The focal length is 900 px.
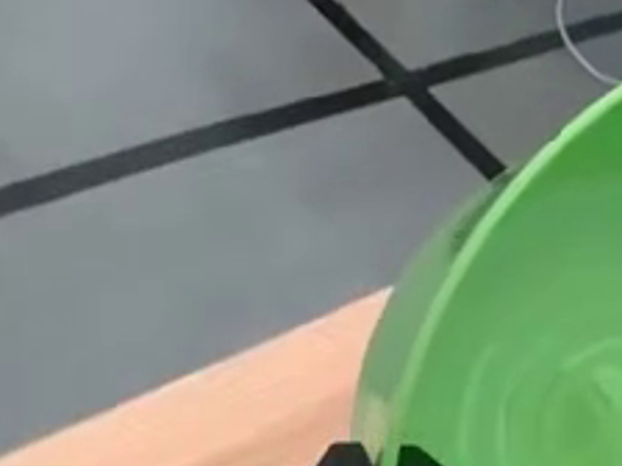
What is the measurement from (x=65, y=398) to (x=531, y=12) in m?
1.76

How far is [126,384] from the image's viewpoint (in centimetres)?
144.8

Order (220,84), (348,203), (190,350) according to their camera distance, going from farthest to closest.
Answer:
1. (220,84)
2. (348,203)
3. (190,350)

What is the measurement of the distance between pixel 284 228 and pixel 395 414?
168.2cm

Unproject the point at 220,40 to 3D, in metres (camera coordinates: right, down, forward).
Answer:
(-0.214, -0.447, 2.176)

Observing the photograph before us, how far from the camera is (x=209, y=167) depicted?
186.0cm

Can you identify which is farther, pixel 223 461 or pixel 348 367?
pixel 348 367

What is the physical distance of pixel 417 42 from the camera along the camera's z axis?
2366 mm

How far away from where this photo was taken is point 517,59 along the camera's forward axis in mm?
2361

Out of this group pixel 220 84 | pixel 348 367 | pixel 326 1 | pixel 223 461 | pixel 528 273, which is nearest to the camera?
pixel 528 273

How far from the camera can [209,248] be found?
66.92 inches

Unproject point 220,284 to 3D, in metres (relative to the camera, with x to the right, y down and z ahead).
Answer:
(-0.166, 0.096, 1.640)

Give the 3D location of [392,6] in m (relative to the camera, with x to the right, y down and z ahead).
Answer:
(0.214, -0.589, 2.459)

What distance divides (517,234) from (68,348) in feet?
4.65

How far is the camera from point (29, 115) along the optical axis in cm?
186.9

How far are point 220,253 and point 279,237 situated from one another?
126 mm

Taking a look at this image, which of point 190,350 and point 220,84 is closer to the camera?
point 190,350

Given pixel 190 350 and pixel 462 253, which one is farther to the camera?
pixel 190 350

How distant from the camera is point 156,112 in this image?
6.405 ft

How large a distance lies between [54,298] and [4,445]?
30.1 centimetres

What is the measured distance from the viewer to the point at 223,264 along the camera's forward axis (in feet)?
5.50

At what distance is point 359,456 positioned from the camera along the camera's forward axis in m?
0.10

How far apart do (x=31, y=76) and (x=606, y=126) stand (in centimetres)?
196.3
